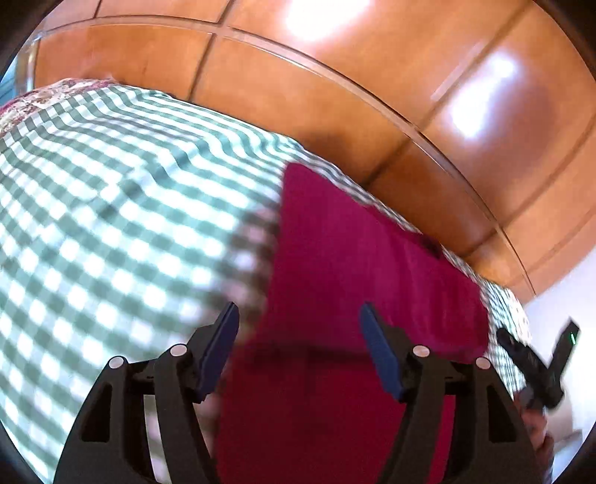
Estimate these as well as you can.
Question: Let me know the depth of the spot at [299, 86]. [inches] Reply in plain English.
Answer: The spot at [299, 86] lies at roughly 12.3 in from the camera.

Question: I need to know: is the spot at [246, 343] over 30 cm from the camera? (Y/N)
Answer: N

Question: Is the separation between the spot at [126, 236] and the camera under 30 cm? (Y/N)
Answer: Y

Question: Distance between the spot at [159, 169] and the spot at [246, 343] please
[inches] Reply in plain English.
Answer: The Euclidean distance from the spot at [159, 169] to the spot at [246, 343] measures 6.6 in.

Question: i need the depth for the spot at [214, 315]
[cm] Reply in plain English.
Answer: The z-distance from the camera to the spot at [214, 315] is 14.6 cm.

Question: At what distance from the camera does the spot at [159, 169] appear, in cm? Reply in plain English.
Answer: The camera is separated from the spot at [159, 169] by 17.5 cm.

